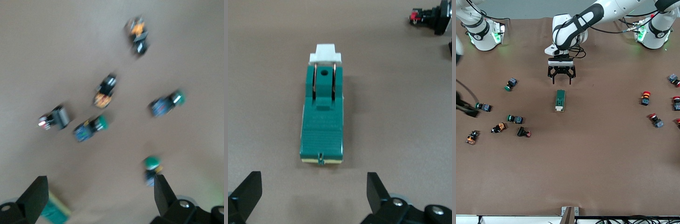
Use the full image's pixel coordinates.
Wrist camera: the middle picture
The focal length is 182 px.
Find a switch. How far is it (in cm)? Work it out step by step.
Pixel: (323, 116)
Edges: (303, 104), (343, 104)
Apparent size = 343 - 303 = 40 px
Actual size ≈ 4.4 cm
Distance = focal length · actual size / apparent size = 182 · 4.4 / 40 = 20.0 cm
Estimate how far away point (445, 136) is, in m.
0.216
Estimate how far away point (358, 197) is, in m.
0.182
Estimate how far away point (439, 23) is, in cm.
29.3
